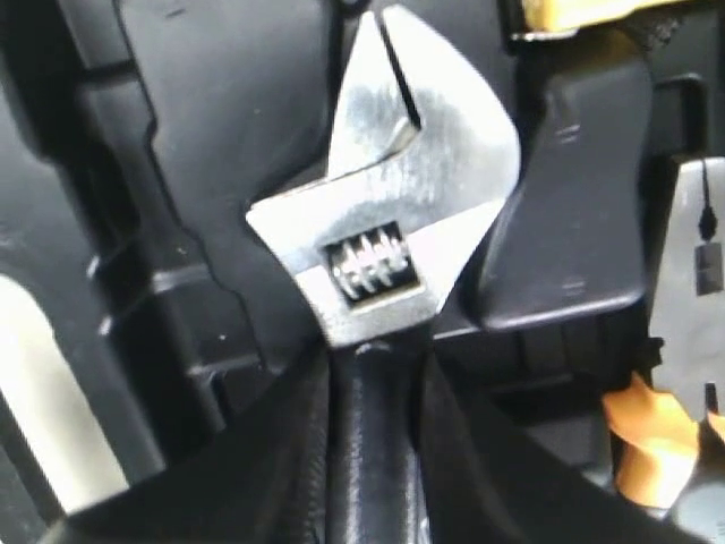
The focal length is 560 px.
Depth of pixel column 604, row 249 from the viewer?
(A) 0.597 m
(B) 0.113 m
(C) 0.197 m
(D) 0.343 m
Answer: B
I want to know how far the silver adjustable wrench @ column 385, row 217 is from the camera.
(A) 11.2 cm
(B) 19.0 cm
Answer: A
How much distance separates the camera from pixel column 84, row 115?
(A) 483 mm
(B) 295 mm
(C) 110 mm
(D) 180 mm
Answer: C
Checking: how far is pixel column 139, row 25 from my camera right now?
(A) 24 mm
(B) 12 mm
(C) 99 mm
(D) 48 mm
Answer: C
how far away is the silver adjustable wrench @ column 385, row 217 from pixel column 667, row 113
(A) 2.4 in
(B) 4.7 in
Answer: A
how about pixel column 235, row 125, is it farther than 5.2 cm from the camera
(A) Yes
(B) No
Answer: A
